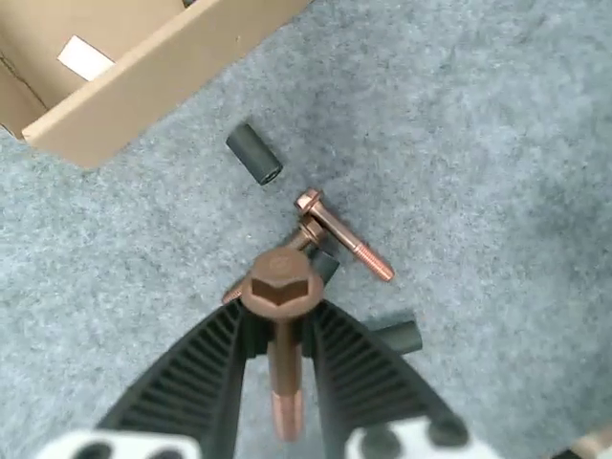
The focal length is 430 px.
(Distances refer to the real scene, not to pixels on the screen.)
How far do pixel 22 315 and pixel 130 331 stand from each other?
0.215 ft

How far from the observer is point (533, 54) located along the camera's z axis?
0.904 ft

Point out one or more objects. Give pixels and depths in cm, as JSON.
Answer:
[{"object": "black sleeve", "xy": [253, 156], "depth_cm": 25.3}, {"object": "copper bolt", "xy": [282, 292], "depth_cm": 12.3}, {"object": "cardboard box", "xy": [144, 80], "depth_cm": 21.8}]

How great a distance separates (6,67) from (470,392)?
0.337 meters

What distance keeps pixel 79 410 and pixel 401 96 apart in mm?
275

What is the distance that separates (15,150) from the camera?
26.7 cm

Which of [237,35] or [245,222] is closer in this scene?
[237,35]

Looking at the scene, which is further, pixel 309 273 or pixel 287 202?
pixel 287 202

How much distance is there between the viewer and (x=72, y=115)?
0.676 feet

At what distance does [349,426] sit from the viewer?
0.078m

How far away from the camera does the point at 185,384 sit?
3.52 inches

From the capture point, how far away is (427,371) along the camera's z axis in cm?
26.6

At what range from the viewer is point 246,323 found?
118mm

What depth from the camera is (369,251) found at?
10.27 inches

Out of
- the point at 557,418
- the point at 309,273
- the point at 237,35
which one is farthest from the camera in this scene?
the point at 557,418

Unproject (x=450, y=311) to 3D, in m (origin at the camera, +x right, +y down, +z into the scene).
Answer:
(0.091, 0.050, 0.268)

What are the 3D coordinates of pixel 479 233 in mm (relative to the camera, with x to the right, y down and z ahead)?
(110, 2, 271)

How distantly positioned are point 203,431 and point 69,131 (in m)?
0.192
